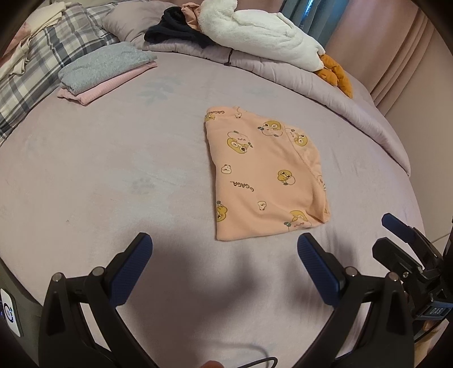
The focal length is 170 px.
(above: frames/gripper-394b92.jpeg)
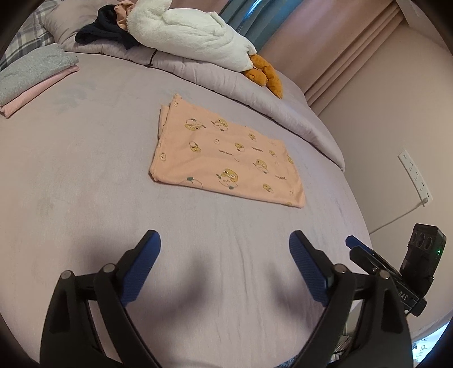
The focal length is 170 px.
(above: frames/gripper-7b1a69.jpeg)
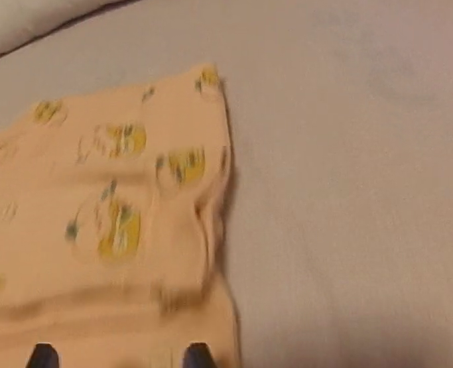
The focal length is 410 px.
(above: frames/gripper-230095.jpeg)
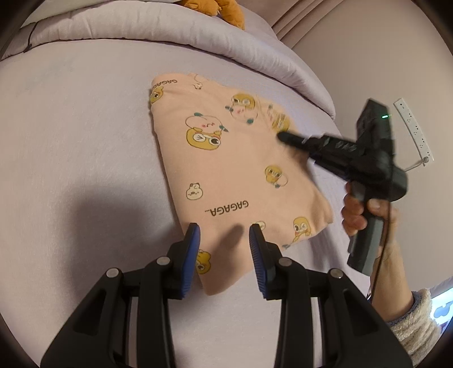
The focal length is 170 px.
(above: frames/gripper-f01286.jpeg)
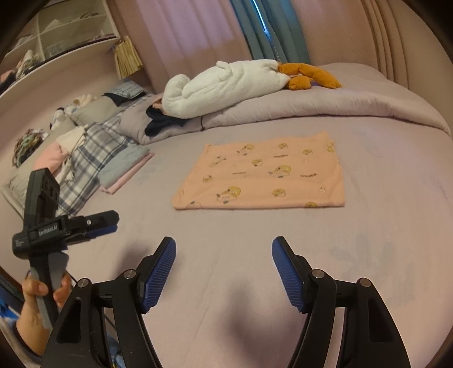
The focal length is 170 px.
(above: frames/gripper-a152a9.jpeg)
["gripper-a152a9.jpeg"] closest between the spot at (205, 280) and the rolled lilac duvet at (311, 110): the spot at (205, 280)
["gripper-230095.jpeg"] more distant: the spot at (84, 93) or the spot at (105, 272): the spot at (84, 93)
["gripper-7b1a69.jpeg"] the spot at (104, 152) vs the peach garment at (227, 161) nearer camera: the spot at (104, 152)
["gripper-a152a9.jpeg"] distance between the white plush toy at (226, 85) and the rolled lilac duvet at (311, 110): 12 inches
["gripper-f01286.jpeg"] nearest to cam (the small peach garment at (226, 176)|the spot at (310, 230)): the small peach garment at (226, 176)
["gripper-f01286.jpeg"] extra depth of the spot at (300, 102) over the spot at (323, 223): 11 inches
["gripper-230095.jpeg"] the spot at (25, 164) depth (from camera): 10 inches
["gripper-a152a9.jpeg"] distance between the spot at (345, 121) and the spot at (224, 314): 23 inches
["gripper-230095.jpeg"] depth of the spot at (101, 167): 9 inches
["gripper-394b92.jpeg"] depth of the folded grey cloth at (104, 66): 10 inches
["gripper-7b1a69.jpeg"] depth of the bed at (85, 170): 7 inches
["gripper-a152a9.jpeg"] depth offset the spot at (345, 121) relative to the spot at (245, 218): 5 inches
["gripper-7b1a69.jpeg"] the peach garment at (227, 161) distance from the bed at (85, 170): 10 inches
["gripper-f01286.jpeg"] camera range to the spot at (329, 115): 25 inches
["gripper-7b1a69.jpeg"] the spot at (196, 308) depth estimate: 6 inches
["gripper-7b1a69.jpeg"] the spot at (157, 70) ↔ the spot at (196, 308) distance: 24 inches
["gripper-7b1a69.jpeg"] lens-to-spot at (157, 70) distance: 17 inches
